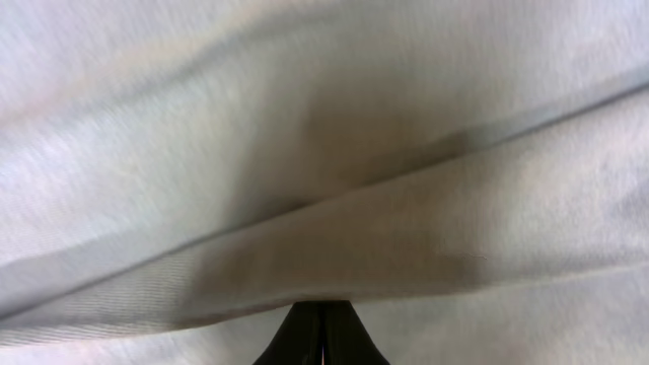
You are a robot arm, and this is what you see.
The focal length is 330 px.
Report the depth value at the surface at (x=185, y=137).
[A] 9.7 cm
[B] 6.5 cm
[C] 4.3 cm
[A]
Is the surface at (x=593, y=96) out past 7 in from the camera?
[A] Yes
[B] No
[B]
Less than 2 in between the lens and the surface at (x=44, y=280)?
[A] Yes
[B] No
[B]
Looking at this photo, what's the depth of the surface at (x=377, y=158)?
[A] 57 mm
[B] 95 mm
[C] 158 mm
[B]
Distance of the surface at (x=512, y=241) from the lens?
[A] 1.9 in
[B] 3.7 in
[B]
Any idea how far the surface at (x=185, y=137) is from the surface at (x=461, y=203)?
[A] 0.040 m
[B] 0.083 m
[B]
